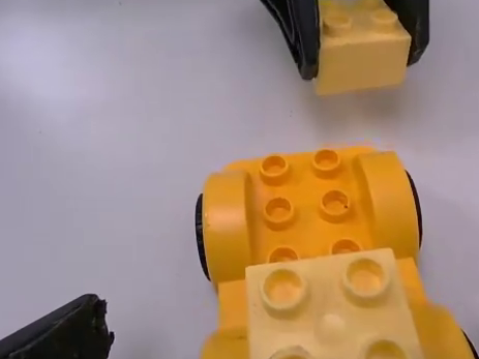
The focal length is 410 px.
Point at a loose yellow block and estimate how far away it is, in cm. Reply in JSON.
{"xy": [361, 64], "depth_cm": 13.8}
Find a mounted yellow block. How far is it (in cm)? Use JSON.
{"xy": [328, 324], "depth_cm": 7.6}
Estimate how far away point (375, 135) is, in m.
0.16
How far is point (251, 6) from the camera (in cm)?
23.7
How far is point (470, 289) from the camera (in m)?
0.12
